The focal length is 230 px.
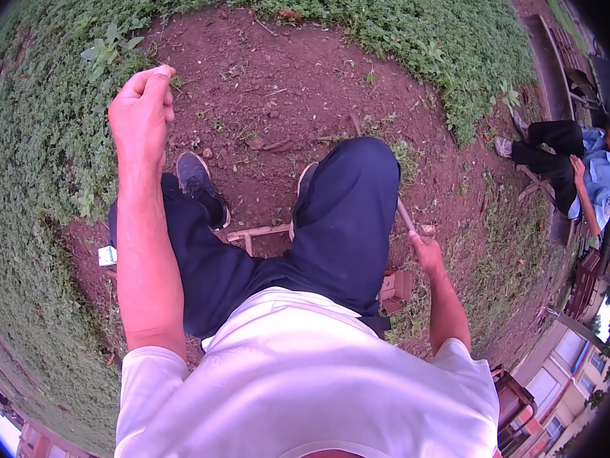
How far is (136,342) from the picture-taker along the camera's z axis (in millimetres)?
215

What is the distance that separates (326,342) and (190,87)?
0.806 m

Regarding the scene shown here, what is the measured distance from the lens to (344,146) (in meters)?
0.323

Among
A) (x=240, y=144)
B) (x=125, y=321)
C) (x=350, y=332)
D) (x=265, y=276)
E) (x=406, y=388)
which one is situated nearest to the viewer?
(x=406, y=388)

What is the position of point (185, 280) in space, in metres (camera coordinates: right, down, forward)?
(-0.175, 0.077, 0.308)

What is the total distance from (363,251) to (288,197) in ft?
1.479

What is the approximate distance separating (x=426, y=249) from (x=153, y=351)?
0.611 meters

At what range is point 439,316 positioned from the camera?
42.4cm

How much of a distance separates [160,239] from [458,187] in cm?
118.7

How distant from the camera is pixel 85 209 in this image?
0.485 meters

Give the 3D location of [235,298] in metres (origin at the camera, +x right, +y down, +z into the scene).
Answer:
(-0.126, 0.127, 0.401)

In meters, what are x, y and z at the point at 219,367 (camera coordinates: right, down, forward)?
(-0.097, 0.163, 0.227)

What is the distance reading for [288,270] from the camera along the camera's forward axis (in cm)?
43.5

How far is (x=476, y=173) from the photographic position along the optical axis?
38.45 inches

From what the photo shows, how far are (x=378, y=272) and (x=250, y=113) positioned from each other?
0.579 metres

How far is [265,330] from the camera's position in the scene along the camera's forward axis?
0.320 metres

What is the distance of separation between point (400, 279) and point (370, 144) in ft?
2.472

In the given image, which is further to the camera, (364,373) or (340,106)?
(340,106)

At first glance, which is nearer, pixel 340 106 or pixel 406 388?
pixel 406 388

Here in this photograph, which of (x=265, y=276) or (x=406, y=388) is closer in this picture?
(x=406, y=388)

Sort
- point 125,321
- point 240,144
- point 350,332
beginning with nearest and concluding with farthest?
point 125,321 → point 350,332 → point 240,144

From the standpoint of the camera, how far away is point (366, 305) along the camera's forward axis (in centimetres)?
43.5

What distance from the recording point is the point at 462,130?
800mm
